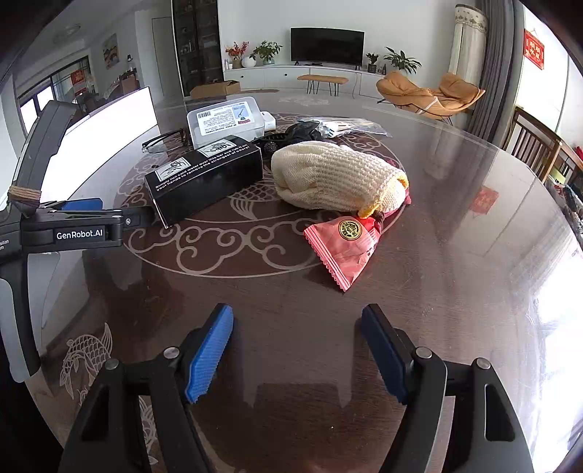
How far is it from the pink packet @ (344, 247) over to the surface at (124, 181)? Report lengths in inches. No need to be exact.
~12 inches
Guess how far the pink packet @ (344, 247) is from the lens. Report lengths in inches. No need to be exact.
~5 inches
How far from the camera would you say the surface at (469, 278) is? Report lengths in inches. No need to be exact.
~5 inches
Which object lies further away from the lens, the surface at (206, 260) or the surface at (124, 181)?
the surface at (124, 181)
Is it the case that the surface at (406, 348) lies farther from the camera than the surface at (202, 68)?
no
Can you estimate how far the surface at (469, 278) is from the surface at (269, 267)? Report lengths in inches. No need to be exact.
~6 inches
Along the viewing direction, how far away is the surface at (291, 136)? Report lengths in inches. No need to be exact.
~8 inches
